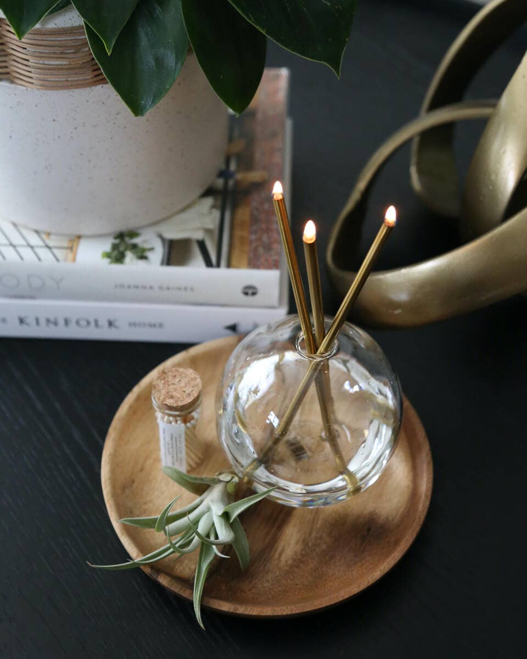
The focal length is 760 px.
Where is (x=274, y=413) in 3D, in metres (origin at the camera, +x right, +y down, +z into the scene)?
(0.01, 0.05, 0.43)

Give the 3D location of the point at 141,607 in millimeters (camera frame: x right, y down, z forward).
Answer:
(-68, 157, 430)

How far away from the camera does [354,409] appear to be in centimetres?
43

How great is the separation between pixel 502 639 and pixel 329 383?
0.57ft

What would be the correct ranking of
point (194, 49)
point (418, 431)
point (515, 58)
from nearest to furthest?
point (194, 49) < point (418, 431) < point (515, 58)

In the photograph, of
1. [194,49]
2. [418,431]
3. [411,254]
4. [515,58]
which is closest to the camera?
[194,49]

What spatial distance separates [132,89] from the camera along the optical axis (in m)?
0.41

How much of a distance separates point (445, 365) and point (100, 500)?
0.26 meters

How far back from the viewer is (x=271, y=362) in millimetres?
437

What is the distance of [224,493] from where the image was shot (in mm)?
438

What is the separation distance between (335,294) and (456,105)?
0.16m

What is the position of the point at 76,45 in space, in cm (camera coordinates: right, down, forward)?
(-10, -15, 41)

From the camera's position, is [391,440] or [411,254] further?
[411,254]

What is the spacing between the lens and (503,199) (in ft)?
1.60

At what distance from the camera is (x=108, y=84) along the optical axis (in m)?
0.44

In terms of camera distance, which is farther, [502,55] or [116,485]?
[502,55]

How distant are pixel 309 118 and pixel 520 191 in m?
0.30

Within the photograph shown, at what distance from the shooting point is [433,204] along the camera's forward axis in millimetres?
618

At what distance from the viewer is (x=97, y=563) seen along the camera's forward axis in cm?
45

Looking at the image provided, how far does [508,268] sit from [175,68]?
22 centimetres

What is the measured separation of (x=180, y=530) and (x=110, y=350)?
183 millimetres

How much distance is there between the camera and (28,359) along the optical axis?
56cm

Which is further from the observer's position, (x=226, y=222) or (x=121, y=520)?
(x=226, y=222)
